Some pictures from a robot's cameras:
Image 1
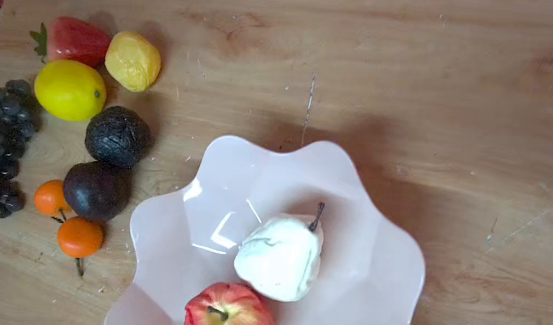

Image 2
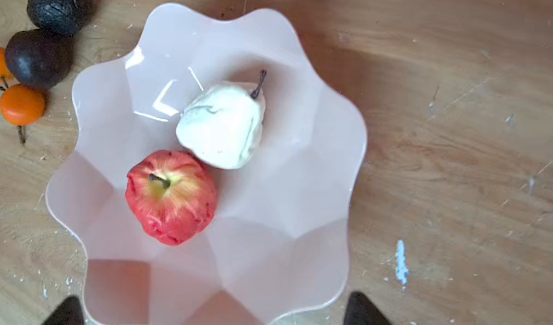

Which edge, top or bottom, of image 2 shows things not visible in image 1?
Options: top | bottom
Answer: bottom
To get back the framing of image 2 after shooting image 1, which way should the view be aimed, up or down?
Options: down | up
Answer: down
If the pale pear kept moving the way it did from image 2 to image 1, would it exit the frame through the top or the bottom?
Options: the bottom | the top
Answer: the bottom
